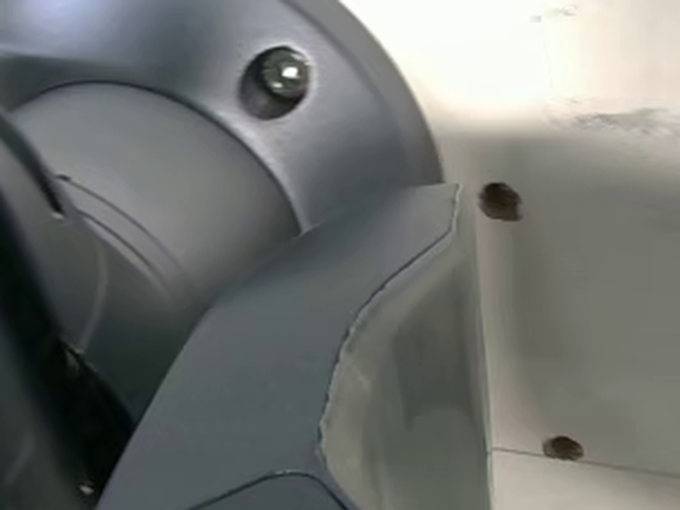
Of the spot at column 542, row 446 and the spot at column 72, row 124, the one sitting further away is the spot at column 542, row 446.
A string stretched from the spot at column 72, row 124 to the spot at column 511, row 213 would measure 8.4 cm.
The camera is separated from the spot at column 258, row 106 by 16.2 cm.
